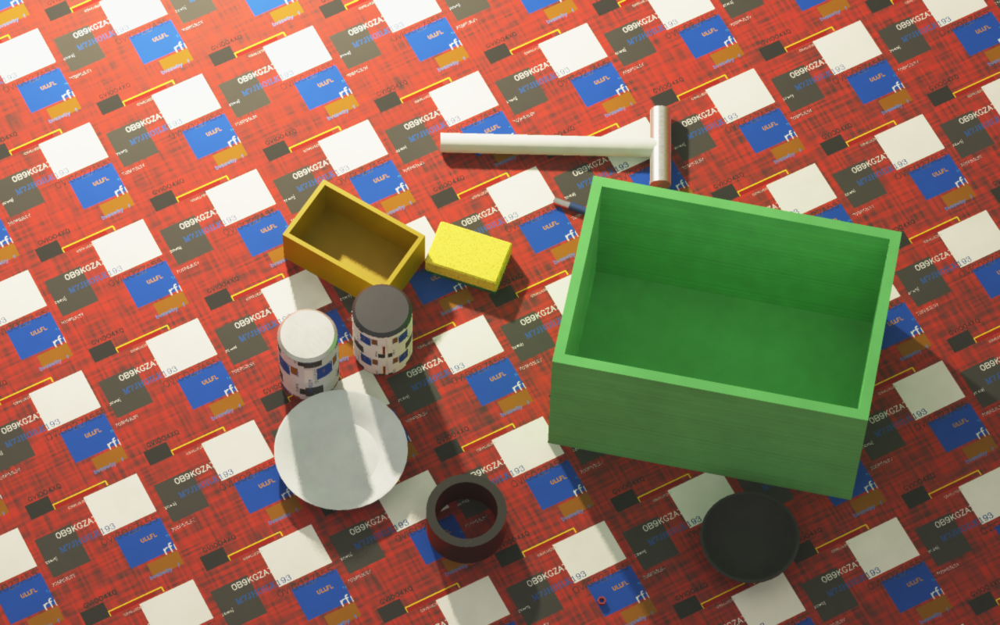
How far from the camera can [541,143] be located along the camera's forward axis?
202.40 inches

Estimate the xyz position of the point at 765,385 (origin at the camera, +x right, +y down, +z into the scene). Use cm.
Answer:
(33.0, 9.1, 500.7)

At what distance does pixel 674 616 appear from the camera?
486.2 centimetres

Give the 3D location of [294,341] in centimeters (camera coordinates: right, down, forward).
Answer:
(-25.0, 3.5, 490.7)

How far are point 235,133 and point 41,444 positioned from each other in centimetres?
50.1

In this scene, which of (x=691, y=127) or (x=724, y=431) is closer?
(x=724, y=431)

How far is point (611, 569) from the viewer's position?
4.890 metres

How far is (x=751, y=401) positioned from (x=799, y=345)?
29.1 cm

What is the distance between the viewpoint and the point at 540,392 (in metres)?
5.002

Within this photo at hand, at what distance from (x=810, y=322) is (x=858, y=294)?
8.5cm

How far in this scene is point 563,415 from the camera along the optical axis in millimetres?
4894

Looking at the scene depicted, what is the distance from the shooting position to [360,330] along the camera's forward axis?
4.921 metres

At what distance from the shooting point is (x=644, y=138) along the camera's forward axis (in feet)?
16.889

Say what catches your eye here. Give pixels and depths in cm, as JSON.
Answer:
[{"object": "plate", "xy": [341, 449], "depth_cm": 495.7}, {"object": "can", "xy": [382, 329], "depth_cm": 491.6}]

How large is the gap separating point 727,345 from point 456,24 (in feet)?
1.911

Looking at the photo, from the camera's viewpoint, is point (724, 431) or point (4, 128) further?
point (4, 128)

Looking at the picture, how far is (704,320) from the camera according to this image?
5.049m
